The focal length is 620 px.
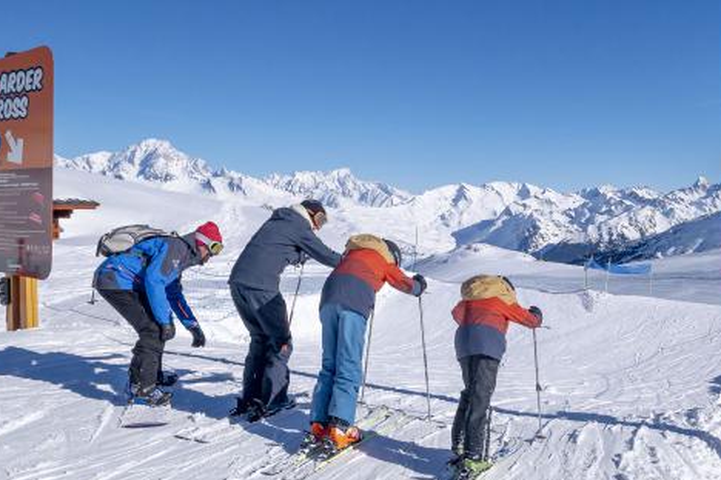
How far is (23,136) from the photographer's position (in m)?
9.51

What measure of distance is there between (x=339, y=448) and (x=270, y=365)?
53.5 inches

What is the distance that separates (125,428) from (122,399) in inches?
36.4

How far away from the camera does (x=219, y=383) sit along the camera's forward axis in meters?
7.42

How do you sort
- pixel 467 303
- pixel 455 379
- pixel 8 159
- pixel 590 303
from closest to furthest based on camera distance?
pixel 467 303 → pixel 455 379 → pixel 8 159 → pixel 590 303

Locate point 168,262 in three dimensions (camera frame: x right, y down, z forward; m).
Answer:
(-1.77, 0.23, 6.17)

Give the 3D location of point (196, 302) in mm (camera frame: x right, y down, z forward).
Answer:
(-3233, 1283, 13047)

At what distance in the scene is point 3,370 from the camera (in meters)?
7.88

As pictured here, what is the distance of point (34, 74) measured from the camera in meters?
9.34

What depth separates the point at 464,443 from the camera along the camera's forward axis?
437 cm

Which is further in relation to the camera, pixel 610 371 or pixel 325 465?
pixel 610 371

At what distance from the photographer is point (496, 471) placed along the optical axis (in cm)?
451

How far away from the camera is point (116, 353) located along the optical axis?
8948 mm

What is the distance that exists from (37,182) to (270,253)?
5.27 m

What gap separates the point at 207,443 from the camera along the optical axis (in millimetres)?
5301

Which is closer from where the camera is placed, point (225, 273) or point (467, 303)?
point (467, 303)

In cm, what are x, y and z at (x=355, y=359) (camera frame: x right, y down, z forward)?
(-3, 94, 487)

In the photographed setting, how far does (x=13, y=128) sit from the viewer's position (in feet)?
31.6

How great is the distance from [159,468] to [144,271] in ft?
6.58

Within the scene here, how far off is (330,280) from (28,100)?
657 centimetres

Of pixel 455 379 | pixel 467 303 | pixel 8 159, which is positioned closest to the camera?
pixel 467 303

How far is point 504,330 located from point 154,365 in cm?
361

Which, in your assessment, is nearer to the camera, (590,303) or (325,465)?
(325,465)
